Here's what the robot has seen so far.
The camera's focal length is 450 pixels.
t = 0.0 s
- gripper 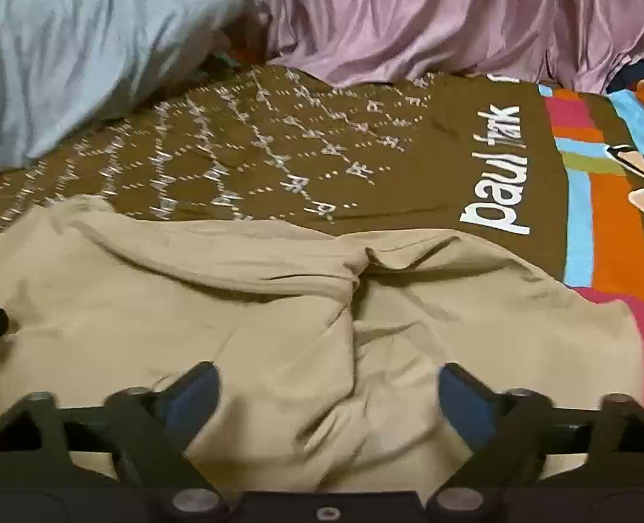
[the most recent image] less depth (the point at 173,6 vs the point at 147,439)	the point at 147,439
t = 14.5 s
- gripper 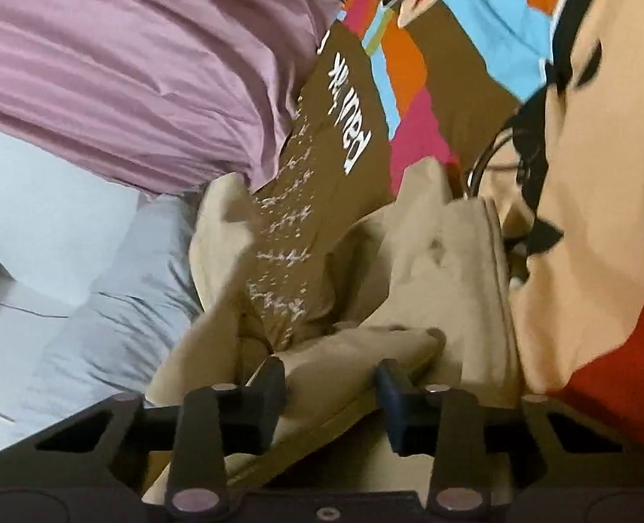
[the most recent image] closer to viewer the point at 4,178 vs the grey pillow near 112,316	the grey pillow near 112,316
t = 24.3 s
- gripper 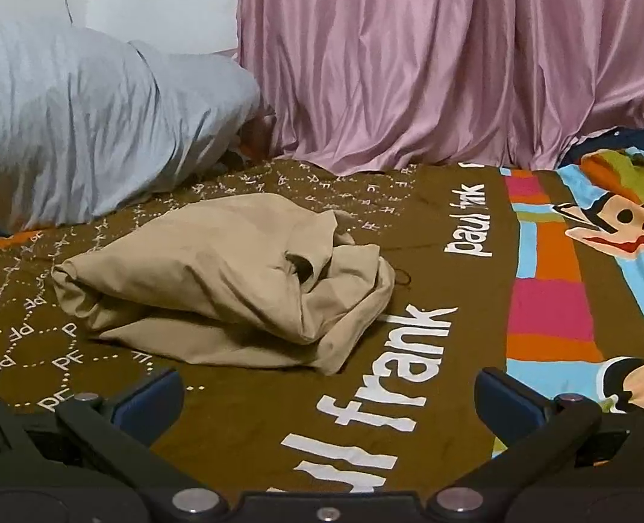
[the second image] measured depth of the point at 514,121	24.4 centimetres
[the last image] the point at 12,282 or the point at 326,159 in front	the point at 12,282
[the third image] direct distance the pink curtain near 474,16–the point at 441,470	133.0 centimetres
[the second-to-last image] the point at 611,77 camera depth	12.9 centimetres
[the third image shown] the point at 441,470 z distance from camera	23.3 centimetres
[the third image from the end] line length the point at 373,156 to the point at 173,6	57.0 centimetres
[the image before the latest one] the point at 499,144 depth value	25.4 centimetres
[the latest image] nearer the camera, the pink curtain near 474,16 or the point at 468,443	the point at 468,443
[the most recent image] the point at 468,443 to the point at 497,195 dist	76.2 centimetres
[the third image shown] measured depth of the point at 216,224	49.3 centimetres
